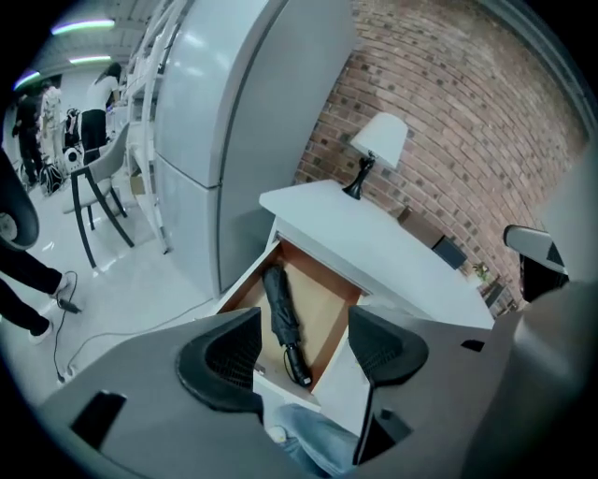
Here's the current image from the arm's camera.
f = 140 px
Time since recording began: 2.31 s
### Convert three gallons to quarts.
Three gallons is 12 quarts.

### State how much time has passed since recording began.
2.31 seconds have passed since recording began.

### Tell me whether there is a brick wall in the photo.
Yes, there is a brick wall behind the lamp.

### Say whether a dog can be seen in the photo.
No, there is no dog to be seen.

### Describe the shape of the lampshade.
The lampshade is a tapered cone with its top cut off.

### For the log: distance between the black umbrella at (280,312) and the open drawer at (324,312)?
Roughly 150 millimeters

